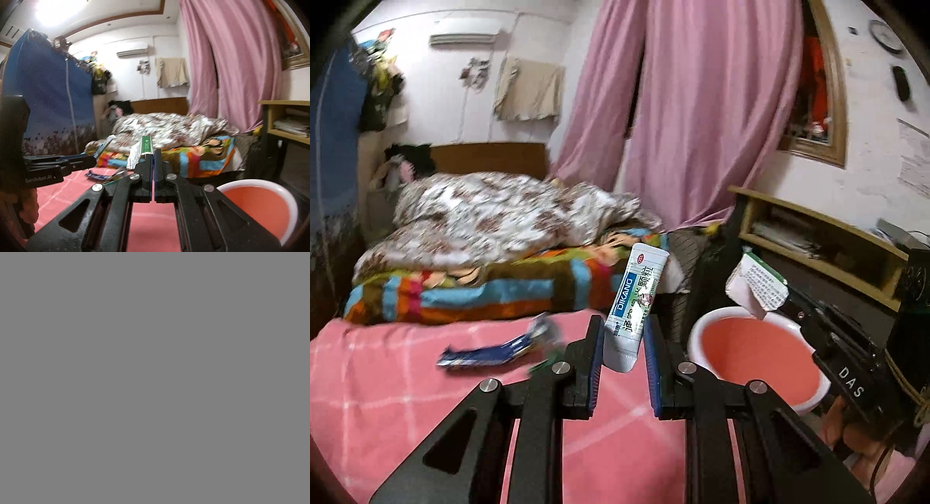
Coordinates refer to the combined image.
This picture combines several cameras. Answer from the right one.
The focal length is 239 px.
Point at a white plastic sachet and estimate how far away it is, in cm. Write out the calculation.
Location: (634, 307)
Opposite edges: (613, 299), (649, 311)
Size in the image = √((649 - 613)² + (311 - 299)²) = 38 px
True size ≈ 2.1 cm
Depth = focal length × true size / size in the image = 239 × 2.1 / 38 = 13.2 cm
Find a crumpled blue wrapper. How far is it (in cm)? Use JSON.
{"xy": [488, 351], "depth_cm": 22.5}
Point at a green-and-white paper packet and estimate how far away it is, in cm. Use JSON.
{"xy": [756, 285], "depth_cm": 13.8}
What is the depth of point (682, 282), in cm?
85.5
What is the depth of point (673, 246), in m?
0.875
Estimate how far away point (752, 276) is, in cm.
14.1
